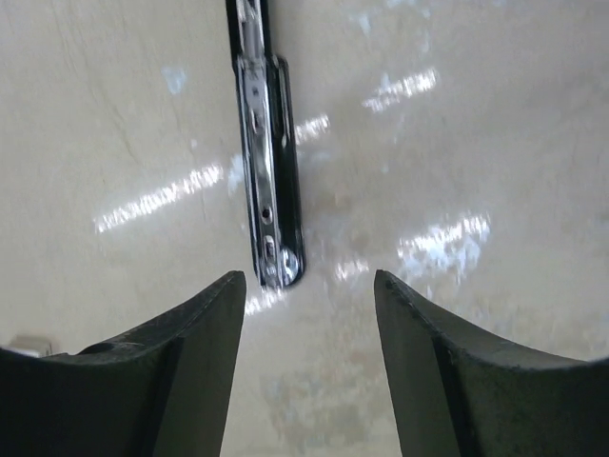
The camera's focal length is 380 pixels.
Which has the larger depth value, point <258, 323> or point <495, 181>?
point <258, 323>
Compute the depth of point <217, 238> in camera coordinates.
about 26.7 centimeters
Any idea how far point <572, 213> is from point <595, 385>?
about 24.7 centimeters
